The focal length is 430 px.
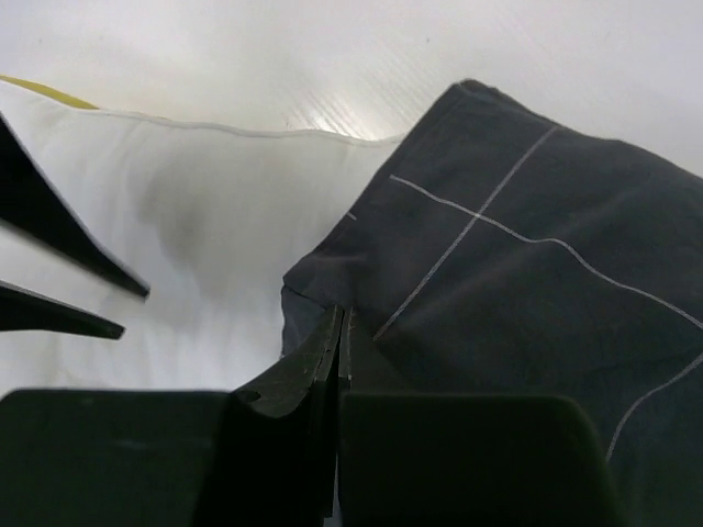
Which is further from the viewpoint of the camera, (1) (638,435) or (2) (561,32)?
(2) (561,32)

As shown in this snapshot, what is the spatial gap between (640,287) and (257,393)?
139mm

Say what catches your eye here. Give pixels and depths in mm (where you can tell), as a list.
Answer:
- white pillow (209, 220)
- white worktop (330, 55): 289 mm

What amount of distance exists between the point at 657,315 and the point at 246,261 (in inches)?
6.90

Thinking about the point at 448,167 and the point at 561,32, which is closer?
the point at 448,167

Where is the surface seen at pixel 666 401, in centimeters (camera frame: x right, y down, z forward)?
(9.9, 4.6, 13.9)

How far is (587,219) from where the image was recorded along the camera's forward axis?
0.533 feet

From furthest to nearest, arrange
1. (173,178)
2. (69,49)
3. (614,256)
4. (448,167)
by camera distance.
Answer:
1. (69,49)
2. (173,178)
3. (448,167)
4. (614,256)

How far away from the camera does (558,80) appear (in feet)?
0.824

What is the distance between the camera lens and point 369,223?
7.28 inches

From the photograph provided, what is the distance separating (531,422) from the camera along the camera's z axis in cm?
3.2

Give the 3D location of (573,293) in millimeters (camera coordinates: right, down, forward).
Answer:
(76, 12, 154)

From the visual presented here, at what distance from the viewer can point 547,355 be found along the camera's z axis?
0.148 m

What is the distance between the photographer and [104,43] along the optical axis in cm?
33.9

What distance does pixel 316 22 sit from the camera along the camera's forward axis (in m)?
0.291

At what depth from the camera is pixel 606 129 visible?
245 millimetres

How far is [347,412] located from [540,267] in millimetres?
143

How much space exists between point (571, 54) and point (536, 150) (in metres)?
0.113
